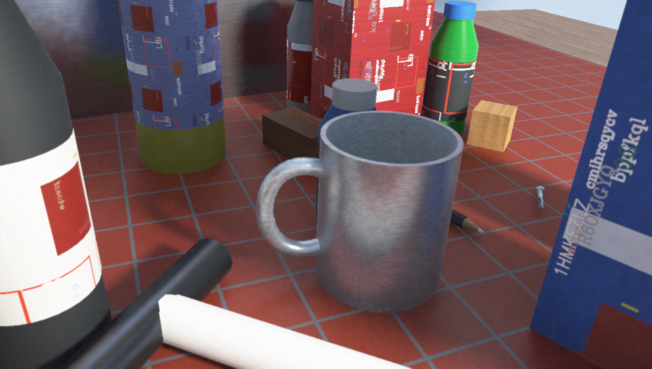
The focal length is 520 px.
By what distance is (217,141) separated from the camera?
1.484 feet

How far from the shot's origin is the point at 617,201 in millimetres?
237

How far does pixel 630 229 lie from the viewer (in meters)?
0.24

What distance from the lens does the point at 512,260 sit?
0.35 m

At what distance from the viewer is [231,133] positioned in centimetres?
52.5

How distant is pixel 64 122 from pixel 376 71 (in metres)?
0.33

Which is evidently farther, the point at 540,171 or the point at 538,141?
the point at 538,141

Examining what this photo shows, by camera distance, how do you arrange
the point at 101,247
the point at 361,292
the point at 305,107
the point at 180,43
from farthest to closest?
the point at 305,107 > the point at 180,43 > the point at 101,247 > the point at 361,292

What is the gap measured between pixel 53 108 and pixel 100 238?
16.9 centimetres

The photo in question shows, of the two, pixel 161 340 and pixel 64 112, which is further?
pixel 161 340

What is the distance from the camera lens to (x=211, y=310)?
0.26 metres

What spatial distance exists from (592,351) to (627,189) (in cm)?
9.2

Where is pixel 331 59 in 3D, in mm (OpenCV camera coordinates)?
(5, -119, 495)

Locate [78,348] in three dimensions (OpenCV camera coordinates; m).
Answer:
(-0.118, 0.078, 0.247)

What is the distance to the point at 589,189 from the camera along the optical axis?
24.4 centimetres

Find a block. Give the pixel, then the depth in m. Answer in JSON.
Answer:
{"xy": [491, 125], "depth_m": 0.504}

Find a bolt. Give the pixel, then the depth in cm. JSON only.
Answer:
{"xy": [540, 194], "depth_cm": 42.3}

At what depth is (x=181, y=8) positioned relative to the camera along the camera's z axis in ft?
1.26

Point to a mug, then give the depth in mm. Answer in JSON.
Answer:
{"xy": [374, 207], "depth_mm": 268}

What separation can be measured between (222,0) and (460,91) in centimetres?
27.4
